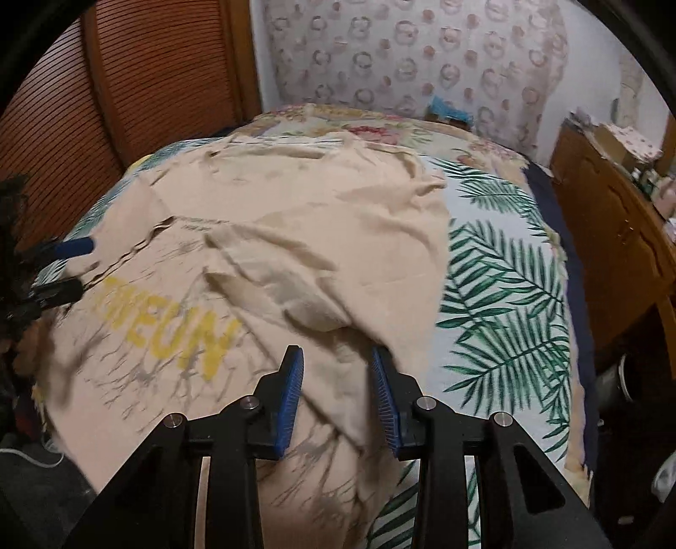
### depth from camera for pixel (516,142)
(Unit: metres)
about 1.344 m

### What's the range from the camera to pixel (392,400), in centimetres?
about 7.8 cm

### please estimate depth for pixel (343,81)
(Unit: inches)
about 59.1 in

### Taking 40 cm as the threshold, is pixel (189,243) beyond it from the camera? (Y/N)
N

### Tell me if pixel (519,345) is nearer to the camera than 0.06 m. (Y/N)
N

